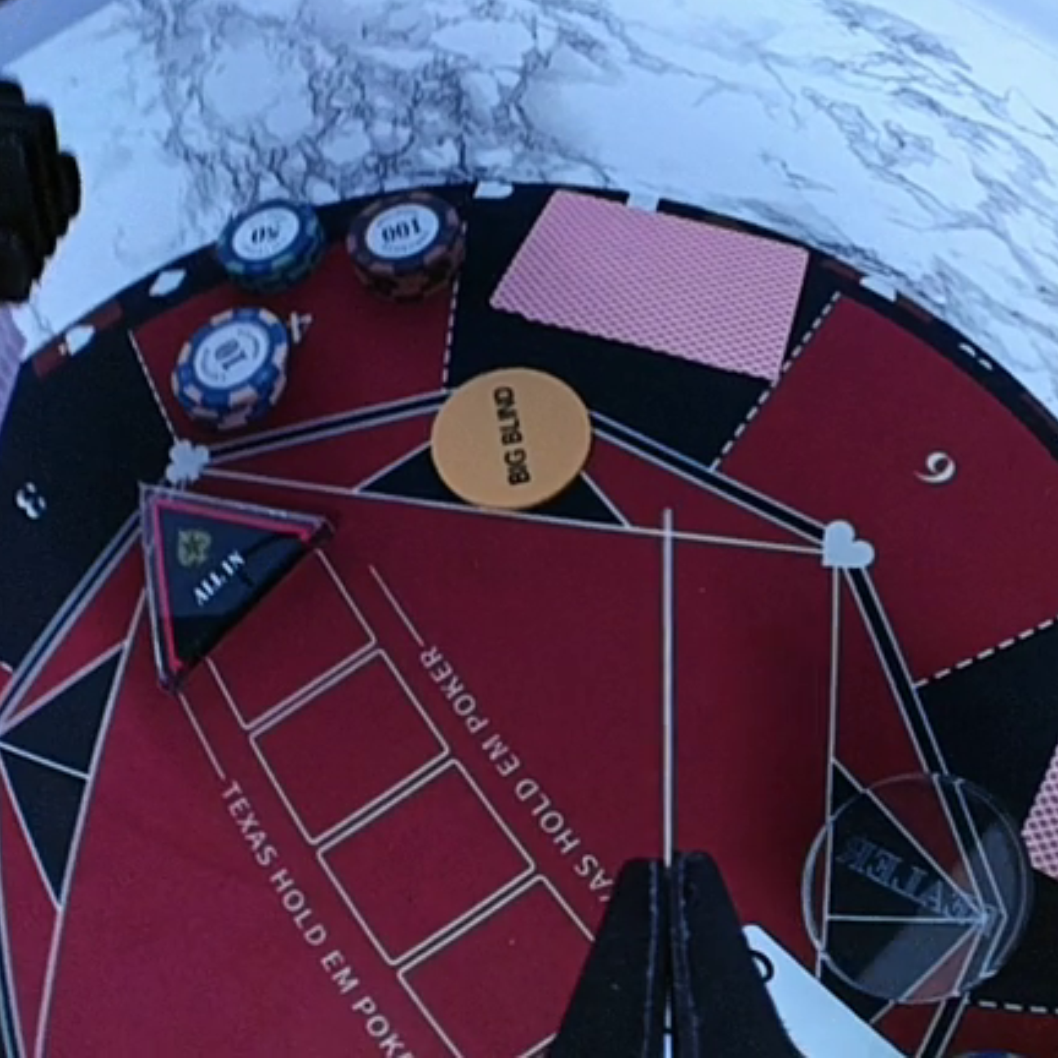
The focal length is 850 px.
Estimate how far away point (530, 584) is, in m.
0.232
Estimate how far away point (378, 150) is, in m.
0.330
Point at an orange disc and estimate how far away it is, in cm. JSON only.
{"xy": [513, 432], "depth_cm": 25.2}
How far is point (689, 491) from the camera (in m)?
0.249
